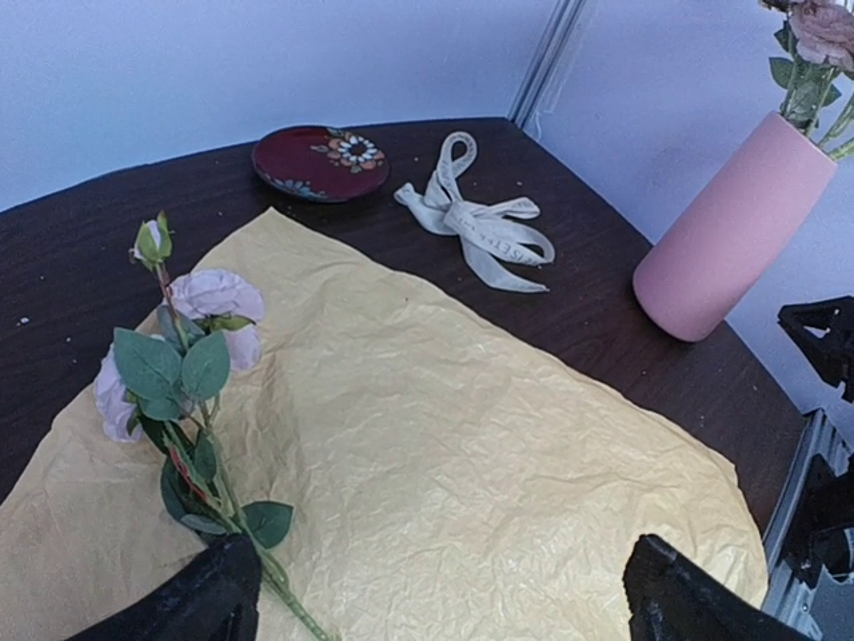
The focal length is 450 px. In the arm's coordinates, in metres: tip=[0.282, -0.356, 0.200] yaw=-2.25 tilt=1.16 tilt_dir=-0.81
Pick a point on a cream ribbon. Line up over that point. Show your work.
Cream ribbon: pixel (490, 237)
Where the gripper would land: (352, 619)
Gap right in the picture: about 0.091 m
Gap up in the picture: about 0.339 m
Picture right, in the arm's axes = (cos(yaw), sin(yaw)) = (cos(-2.25), sin(-2.25)) = (-0.628, -0.778)
Picture up, in the arm's axes = (-sin(yaw), cos(yaw)) = (0.778, -0.628)
Move = gap right * picture right + gap up * picture up = 0.091 * (-0.628, -0.778) + 0.339 * (0.778, -0.628) = (0.207, -0.284) m
Target = tip + move = (0.282, -0.356) + (0.207, -0.284) = (0.489, -0.640) m
Distance to move = sqrt(0.207^2 + (-0.284)^2) = 0.351 m
Lined up to begin with (within 0.02 m)? 0.351 >= 0.02, so no
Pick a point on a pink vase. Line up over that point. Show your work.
Pink vase: pixel (749, 212)
Where the gripper would land: (352, 619)
Gap right in the picture: about 0.309 m
Gap up in the picture: about 0.302 m
Picture right, in the arm's axes = (cos(yaw), sin(yaw)) = (cos(-2.25), sin(-2.25)) = (-0.628, -0.778)
Picture up, in the arm's axes = (-sin(yaw), cos(yaw)) = (0.778, -0.628)
Move = gap right * picture right + gap up * picture up = 0.309 * (-0.628, -0.778) + 0.302 * (0.778, -0.628) = (0.041, -0.430) m
Target = tip + move = (0.282, -0.356) + (0.041, -0.430) = (0.323, -0.786) m
Distance to move = sqrt(0.041^2 + (-0.430)^2) = 0.432 m
Lined up to begin with (within 0.02 m)? 0.432 >= 0.02, so no
